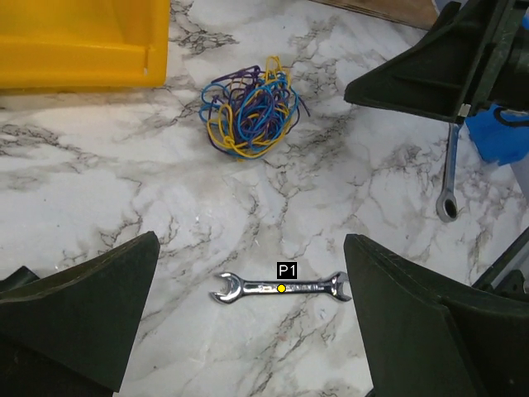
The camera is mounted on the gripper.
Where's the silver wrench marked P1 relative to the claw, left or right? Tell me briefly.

Right, I think.

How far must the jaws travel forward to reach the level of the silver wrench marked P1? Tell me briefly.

Approx. 4.3 cm.

